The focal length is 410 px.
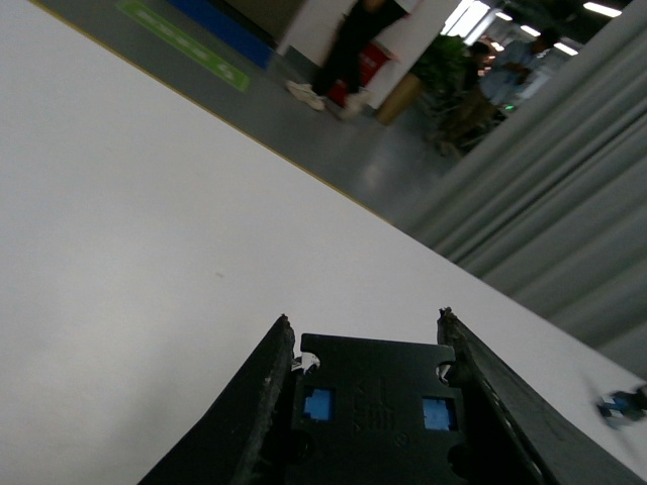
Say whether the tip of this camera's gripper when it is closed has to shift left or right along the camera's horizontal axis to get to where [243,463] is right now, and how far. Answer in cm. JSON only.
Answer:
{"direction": "left", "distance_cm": 2.0}

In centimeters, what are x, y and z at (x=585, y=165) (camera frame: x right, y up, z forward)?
(65.7, 21.0, 100.0)

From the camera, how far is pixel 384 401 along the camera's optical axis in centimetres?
7.3

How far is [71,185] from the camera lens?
24.8cm

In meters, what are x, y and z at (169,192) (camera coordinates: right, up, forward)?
(-0.115, 0.042, 0.300)

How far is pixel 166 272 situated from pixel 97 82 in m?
0.202

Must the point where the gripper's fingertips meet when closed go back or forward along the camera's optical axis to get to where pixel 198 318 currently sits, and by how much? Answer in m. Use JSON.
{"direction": "forward", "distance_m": 0.138}

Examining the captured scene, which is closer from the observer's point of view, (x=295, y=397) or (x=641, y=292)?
(x=295, y=397)

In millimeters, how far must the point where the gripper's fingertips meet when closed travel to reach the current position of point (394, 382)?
27

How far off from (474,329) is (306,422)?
441 mm

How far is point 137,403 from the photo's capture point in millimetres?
186

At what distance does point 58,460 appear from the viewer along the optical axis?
15.4 centimetres

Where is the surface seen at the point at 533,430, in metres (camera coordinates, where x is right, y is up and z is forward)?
(0.033, -0.028, 0.062)

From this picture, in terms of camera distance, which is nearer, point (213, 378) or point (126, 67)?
point (213, 378)

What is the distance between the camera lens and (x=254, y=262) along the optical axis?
0.306 meters

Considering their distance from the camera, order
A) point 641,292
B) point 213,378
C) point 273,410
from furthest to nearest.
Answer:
point 641,292 → point 213,378 → point 273,410

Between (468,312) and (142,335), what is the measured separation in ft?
1.283

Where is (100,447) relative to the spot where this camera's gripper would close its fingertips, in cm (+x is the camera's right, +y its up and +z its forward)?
(-10.1, -6.1, 6.3)

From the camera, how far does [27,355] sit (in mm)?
172

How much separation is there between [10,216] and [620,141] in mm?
1167

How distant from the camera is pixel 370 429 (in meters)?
0.069

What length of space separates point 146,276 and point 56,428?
95 millimetres

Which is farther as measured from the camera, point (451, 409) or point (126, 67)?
point (126, 67)

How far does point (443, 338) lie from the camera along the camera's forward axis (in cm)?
8.8

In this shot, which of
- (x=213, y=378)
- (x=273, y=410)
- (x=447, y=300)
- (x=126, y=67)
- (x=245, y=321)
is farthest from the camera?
(x=447, y=300)

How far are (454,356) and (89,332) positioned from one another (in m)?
0.181

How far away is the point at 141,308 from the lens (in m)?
0.221
